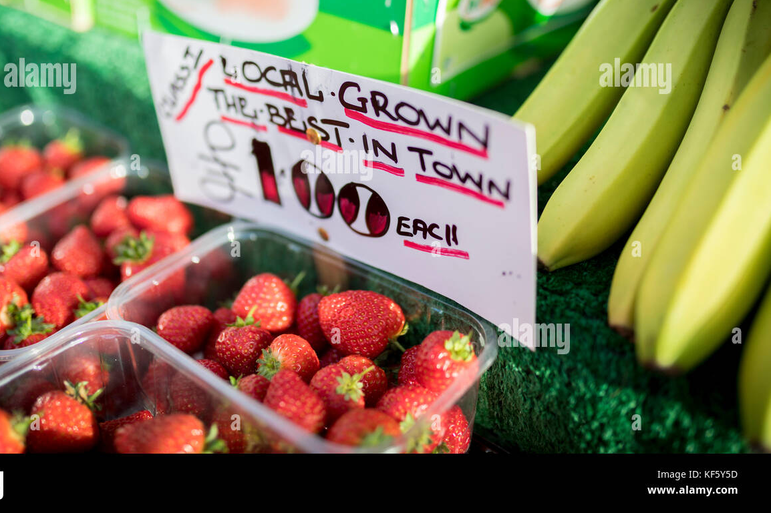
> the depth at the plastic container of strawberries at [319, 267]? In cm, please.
45.1 cm.
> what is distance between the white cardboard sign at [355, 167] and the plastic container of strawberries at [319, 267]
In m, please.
0.069 m.
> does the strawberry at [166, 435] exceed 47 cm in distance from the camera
No.
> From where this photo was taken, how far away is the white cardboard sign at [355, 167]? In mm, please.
403 mm.
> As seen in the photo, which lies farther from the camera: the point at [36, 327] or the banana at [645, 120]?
The point at [36, 327].
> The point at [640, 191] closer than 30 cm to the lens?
No.
